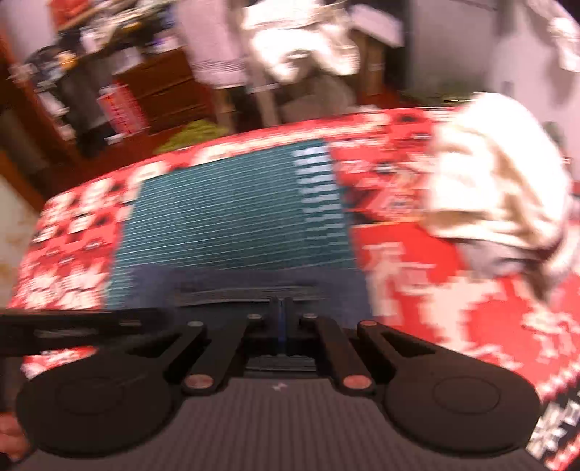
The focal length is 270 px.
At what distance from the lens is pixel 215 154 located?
383 mm

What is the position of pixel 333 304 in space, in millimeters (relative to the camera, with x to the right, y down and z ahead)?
(37, 46, 180)

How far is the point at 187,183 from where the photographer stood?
35.8 cm

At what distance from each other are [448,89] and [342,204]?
1.205 meters

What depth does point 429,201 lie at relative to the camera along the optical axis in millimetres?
223

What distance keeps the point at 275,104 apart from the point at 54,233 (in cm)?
114.8

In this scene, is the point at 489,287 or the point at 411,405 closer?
the point at 411,405

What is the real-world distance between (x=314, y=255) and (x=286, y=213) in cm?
6.1

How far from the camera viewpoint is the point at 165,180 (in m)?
0.377

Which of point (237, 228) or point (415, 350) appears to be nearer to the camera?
point (415, 350)

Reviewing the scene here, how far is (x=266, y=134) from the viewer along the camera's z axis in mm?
382

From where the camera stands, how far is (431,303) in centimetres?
20.5

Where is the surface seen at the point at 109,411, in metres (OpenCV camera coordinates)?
(-0.035, 0.035, 0.038)

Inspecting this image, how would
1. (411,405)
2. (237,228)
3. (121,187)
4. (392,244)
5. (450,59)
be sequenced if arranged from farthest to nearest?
(450,59) → (121,187) → (237,228) → (392,244) → (411,405)

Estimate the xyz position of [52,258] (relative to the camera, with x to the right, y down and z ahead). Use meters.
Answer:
(-0.401, 0.036, 0.350)

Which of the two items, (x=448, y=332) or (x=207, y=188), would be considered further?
(x=207, y=188)

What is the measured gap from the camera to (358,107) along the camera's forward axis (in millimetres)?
1155

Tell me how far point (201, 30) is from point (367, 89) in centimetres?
98.9

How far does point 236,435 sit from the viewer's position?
39 millimetres

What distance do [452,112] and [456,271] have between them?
0.951 feet

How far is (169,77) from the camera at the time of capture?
4.022 ft

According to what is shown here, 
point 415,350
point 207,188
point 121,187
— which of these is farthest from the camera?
point 121,187

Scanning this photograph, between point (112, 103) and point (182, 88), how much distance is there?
576mm
